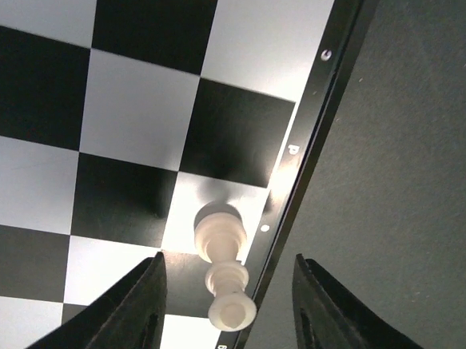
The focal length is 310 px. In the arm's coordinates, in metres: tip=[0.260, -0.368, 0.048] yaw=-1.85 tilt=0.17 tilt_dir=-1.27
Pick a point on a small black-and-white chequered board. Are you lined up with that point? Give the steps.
Small black-and-white chequered board: pixel (136, 95)
Spot straight below the gripper: (231, 273)
Offset right in the image ~ -0.026 m
Offset up in the image ~ 0.051 m
Image right, in the arm's axes = (cos(yaw), sin(yaw)) = (cos(-1.85), sin(-1.85)) = (-0.276, -0.961)
Image up, in the arm's axes = (-sin(yaw), cos(yaw)) = (0.961, -0.276)
Move = offset right * image right + offset up * image up = -0.026 * (-0.276, -0.961) + 0.051 * (0.961, -0.276) = (0.056, 0.011) m
Target = tip + move = (0.260, -0.368) + (0.056, 0.011) = (0.316, -0.357) m
Distance to move = sqrt(0.056**2 + 0.011**2) = 0.057 m
Lined up (within 0.02 m)? 0.057 >= 0.02, so no
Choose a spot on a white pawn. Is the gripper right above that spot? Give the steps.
White pawn: pixel (220, 235)
Spot straight below the gripper: (231, 273)
Offset right in the image ~ -0.002 m
Offset up in the image ~ 0.006 m
Image right, in the arm's axes = (cos(yaw), sin(yaw)) = (cos(-1.85), sin(-1.85)) = (-0.276, -0.961)
Image up, in the arm's axes = (-sin(yaw), cos(yaw)) = (0.961, -0.276)
Move = offset right * image right + offset up * image up = -0.002 * (-0.276, -0.961) + 0.006 * (0.961, -0.276) = (0.006, 0.000) m
Target = tip + move = (0.260, -0.368) + (0.006, 0.000) = (0.266, -0.368) m
Distance to move = sqrt(0.006**2 + 0.000**2) = 0.006 m
Lined up (within 0.02 m)? 0.006 < 0.02, so yes
